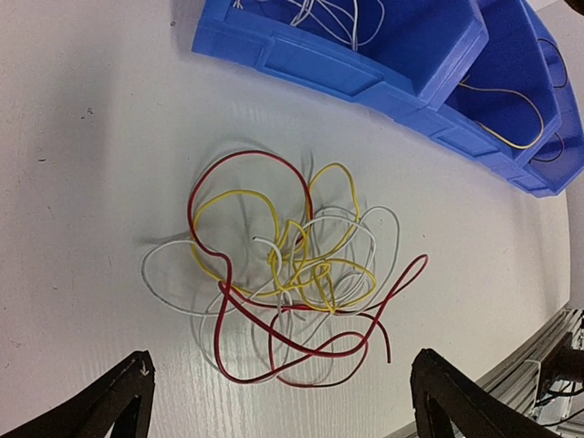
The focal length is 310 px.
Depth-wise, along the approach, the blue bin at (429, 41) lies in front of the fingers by 5.6 in.
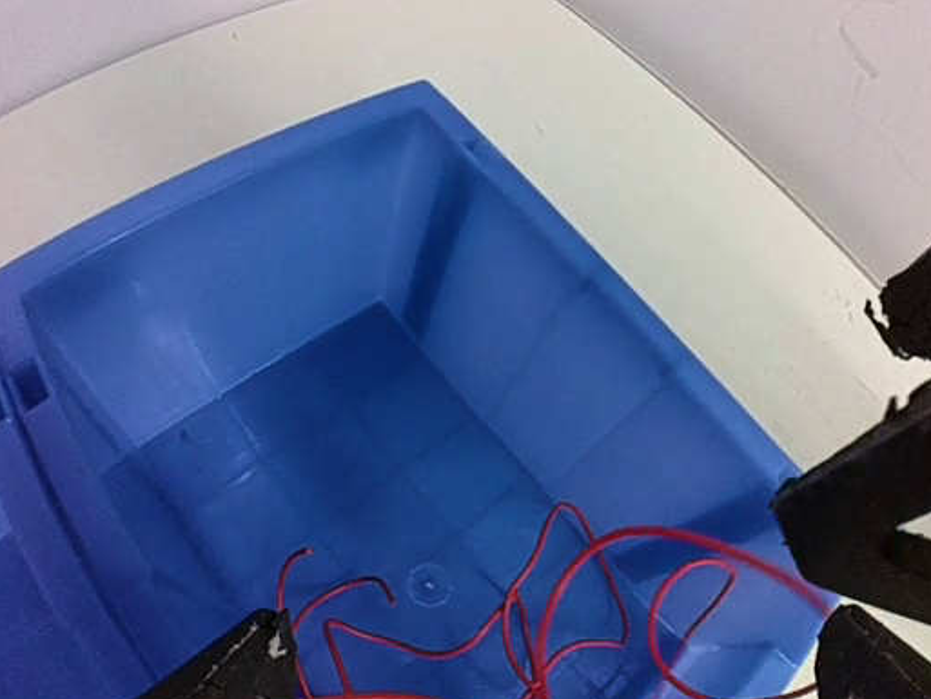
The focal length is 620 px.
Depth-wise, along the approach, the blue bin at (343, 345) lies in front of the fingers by 6.5 in.
